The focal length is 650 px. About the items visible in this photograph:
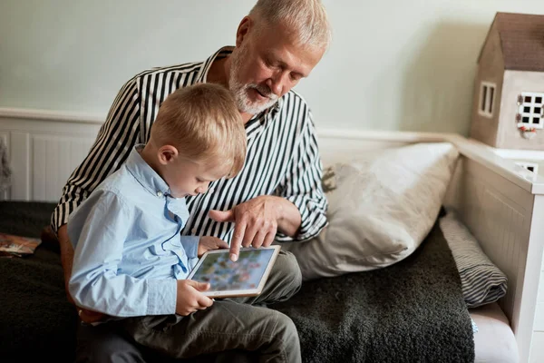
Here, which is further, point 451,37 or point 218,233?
point 451,37

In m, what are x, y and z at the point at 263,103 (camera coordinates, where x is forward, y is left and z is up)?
(1.55, 0.02, 0.19)

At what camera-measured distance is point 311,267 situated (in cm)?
177

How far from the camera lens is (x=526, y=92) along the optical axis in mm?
1976

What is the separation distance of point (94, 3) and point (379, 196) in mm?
1187

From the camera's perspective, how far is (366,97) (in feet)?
7.41

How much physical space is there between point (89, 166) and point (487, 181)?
1.10m

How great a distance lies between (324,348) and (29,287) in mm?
745

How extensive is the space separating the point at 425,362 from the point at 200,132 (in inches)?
28.5

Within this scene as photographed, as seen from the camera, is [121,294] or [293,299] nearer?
[121,294]

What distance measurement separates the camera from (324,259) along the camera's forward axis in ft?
5.73

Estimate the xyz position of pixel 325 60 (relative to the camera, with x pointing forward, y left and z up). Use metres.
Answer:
(2.23, -0.18, 0.42)

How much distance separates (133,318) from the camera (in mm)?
1304

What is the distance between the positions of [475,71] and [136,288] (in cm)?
150

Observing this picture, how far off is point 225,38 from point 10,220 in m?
0.94

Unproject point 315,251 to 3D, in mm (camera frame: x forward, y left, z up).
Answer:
(1773, -118, -192)

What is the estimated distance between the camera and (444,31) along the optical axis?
2199mm

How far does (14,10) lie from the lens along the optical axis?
2.26 meters

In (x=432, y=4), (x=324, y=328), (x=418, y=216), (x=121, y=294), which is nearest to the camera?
(x=121, y=294)

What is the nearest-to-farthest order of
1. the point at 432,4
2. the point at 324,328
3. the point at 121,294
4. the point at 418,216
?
the point at 121,294 → the point at 324,328 → the point at 418,216 → the point at 432,4

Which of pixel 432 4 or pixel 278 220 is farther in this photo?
pixel 432 4

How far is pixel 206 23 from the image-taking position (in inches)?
87.7

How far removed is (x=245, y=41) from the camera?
5.06 feet
